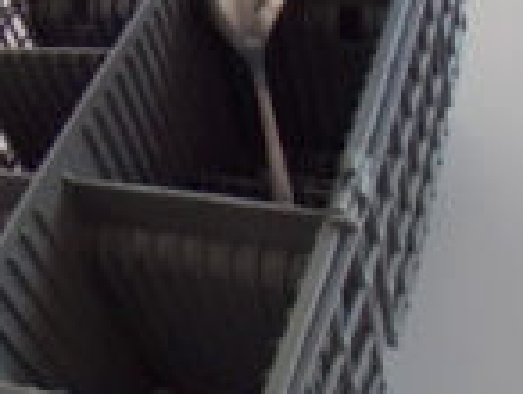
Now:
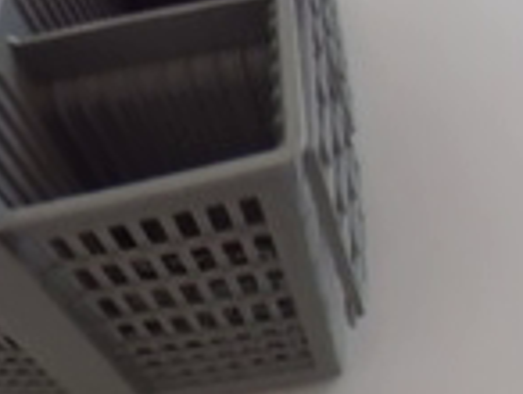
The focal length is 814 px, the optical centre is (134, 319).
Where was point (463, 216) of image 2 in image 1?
out of view
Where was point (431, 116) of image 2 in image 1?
out of view
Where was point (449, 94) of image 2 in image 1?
out of view
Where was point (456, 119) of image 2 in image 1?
out of view
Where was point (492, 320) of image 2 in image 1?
out of view
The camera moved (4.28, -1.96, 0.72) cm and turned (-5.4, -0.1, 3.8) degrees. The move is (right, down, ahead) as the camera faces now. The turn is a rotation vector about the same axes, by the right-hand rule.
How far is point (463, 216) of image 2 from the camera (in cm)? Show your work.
In image 1: out of view, so can't triangulate
Depth by eye ~ 25.9 cm
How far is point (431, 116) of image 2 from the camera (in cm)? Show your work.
In image 1: out of view, so can't triangulate
Depth by eye ~ 28.0 cm
